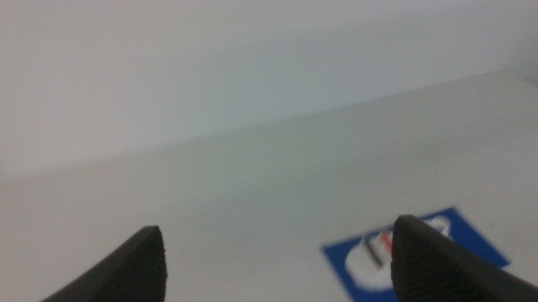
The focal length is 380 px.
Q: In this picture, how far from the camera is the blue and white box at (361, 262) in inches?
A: 17.8 in
